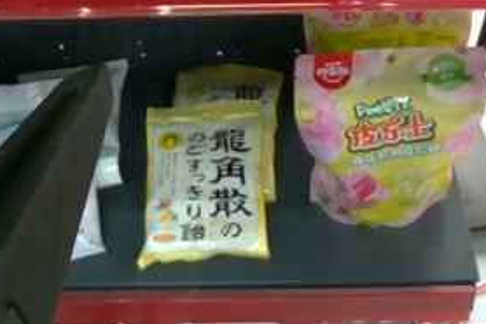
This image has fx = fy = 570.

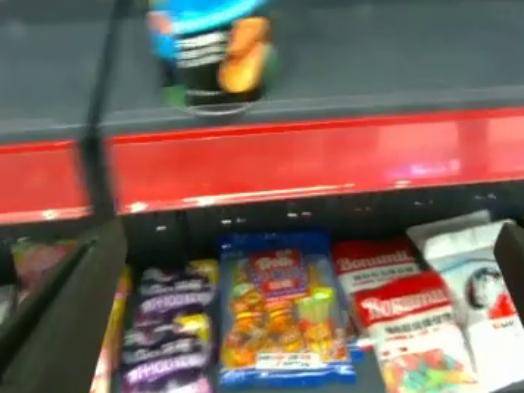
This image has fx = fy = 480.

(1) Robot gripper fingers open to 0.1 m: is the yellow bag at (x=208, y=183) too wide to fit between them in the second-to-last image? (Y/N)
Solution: Y
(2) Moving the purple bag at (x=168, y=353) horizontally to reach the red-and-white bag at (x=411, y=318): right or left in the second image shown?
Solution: Right
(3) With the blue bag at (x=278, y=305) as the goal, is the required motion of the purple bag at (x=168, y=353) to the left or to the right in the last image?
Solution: Right
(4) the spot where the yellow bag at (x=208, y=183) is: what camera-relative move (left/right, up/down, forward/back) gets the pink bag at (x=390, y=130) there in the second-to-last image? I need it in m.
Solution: Left 0.185 m, then down 0.063 m, then forward 0.097 m
